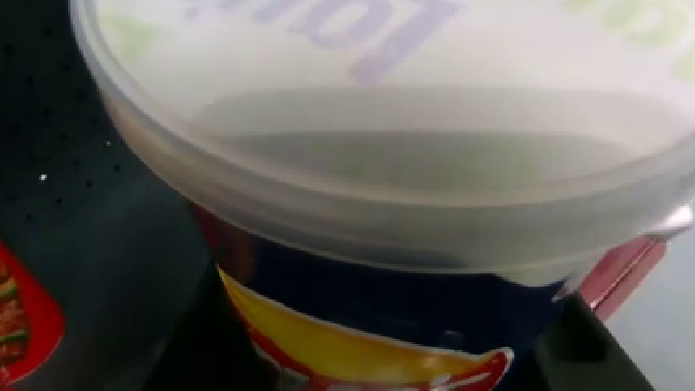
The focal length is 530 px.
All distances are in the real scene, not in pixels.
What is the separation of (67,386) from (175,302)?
0.266 ft

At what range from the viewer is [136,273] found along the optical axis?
37.0cm

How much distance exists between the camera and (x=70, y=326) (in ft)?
1.120

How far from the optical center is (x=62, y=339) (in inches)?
13.18

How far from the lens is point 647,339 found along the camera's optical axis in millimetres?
1272

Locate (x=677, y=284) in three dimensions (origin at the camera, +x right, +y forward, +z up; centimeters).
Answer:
(83.0, 133.7, -22.6)

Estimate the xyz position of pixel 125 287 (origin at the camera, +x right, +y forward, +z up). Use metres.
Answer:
(-0.156, 0.361, -0.065)

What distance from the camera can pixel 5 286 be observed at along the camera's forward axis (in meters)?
0.289

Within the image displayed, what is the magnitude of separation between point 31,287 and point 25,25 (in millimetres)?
166

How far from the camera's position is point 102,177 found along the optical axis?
1.393ft

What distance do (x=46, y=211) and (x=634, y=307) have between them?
52.70 inches

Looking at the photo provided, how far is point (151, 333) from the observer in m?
0.336

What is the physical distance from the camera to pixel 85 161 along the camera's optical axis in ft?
1.337

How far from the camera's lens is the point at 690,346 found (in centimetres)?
124.8

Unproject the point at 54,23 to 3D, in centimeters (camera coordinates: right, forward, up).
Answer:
(-19.2, 34.2, 11.2)
